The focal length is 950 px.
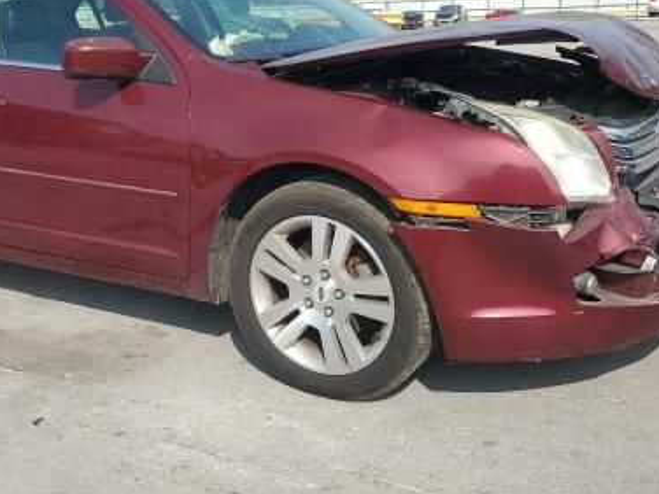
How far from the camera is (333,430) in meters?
3.28

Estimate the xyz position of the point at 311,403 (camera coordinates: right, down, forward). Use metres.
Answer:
(-0.07, 0.56, 3.48)

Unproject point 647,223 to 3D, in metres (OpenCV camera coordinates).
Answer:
(1.10, -0.09, 3.41)

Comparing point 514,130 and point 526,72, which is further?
point 526,72

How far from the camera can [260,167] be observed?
3412mm

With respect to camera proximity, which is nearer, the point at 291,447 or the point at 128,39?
the point at 291,447

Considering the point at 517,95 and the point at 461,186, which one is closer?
the point at 461,186

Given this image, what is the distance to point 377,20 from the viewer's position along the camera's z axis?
4872 mm

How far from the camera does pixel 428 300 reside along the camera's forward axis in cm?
326

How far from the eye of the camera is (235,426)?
3.31m

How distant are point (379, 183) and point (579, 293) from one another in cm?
74

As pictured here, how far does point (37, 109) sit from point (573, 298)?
2238mm

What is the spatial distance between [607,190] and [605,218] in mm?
112

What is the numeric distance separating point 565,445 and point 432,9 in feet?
175

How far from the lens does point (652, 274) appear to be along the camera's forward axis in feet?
10.7

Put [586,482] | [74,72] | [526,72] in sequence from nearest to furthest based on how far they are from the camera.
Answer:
[586,482] → [74,72] → [526,72]

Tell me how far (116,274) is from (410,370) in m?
1.31

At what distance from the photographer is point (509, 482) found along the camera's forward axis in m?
2.98

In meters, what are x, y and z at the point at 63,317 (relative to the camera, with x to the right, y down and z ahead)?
(-1.22, 0.33, 4.31)

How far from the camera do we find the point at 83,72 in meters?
3.50

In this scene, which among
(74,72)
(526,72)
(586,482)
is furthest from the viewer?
(526,72)

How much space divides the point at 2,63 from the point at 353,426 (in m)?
2.18

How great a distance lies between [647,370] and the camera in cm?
376
